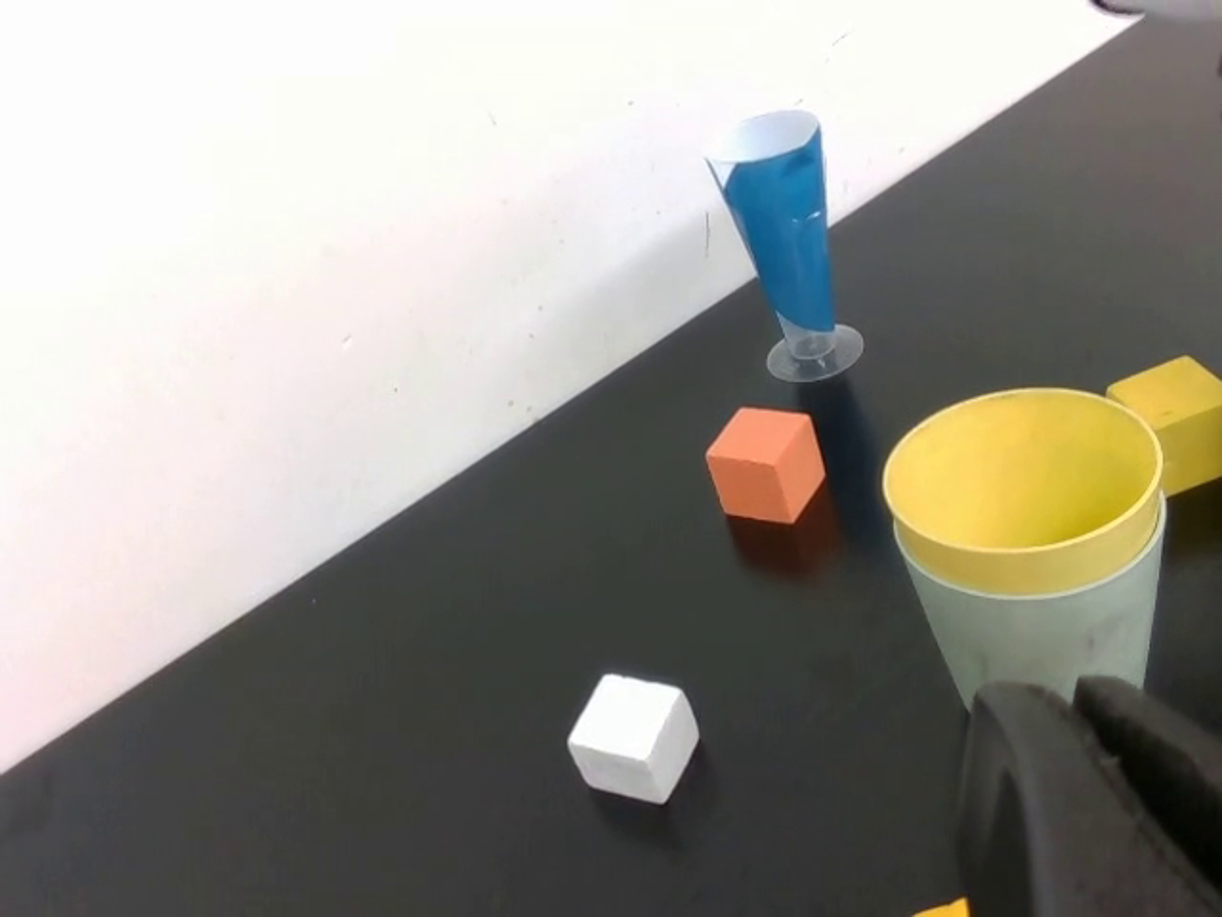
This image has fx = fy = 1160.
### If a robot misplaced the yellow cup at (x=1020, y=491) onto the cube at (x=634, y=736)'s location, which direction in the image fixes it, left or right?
Right

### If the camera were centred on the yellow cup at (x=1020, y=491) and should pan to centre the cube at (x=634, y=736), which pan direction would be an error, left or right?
Right

